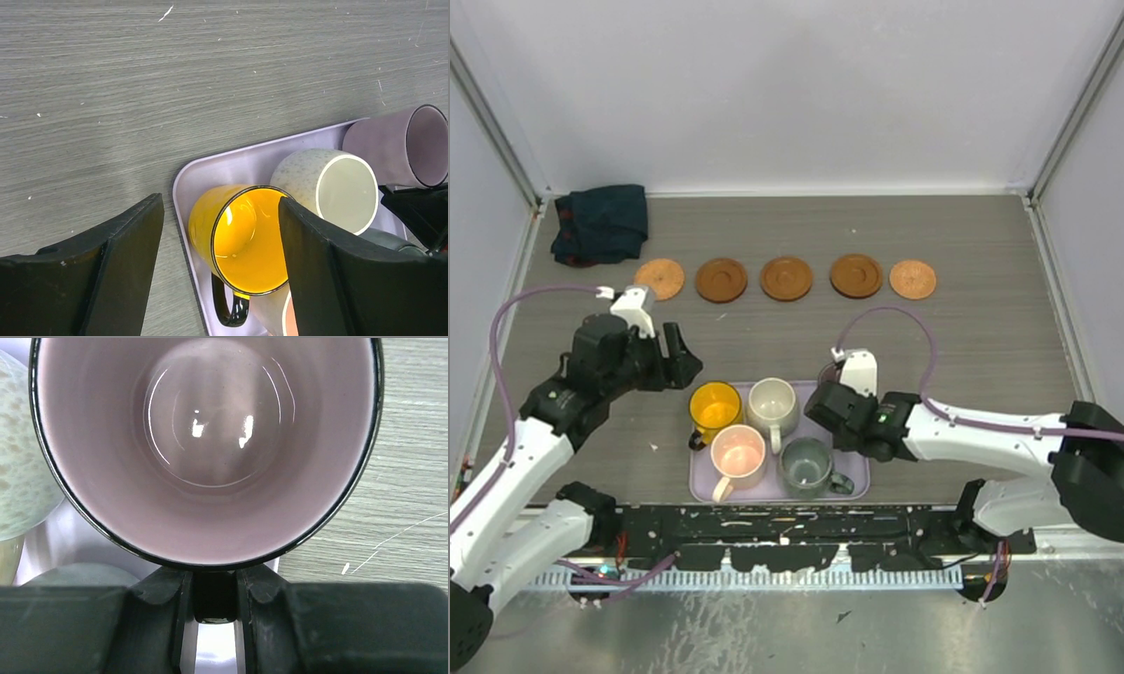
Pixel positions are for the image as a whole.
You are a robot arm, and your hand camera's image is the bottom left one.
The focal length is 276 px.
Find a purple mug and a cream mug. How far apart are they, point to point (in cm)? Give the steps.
Purple mug: at (210, 443), depth ≈ 14.8 cm
Cream mug: at (14, 457), depth ≈ 10.3 cm
Gap in the image plane ≈ 7.5 cm
Depth gap = 14.8 − 10.3 = 4.5 cm
Distance = √(gap in the image plane² + depth gap²) = √(7.5² + 4.5²) = 8.7 cm
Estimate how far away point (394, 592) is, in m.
0.035
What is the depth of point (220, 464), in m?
0.148
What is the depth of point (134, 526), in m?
0.090
